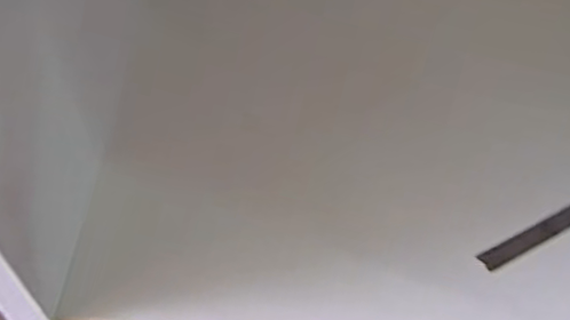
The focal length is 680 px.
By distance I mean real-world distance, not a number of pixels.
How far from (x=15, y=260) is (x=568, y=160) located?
1.993 feet

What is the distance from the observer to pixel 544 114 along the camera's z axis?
804 mm

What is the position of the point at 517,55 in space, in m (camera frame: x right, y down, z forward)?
(0.274, -0.122, 0.804)

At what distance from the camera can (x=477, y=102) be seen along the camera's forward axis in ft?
2.710

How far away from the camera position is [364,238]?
0.846 meters

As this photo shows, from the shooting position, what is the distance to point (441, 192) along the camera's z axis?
0.852 metres

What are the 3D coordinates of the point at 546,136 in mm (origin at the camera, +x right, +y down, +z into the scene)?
(312, -28, 805)

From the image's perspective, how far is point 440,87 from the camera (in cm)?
83.2

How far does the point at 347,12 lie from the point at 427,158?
0.667 ft

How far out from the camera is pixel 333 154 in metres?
0.852

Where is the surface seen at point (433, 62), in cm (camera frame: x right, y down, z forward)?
(17.9, -11.6, 82.7)

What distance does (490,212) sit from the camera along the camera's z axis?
0.841 meters

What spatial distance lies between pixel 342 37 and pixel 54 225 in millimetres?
395

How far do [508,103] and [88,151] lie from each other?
483 mm

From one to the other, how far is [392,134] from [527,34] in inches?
7.61

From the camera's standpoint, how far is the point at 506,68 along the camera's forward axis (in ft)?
2.657

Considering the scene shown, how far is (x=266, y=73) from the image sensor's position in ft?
2.675

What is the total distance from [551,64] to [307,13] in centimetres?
28.8
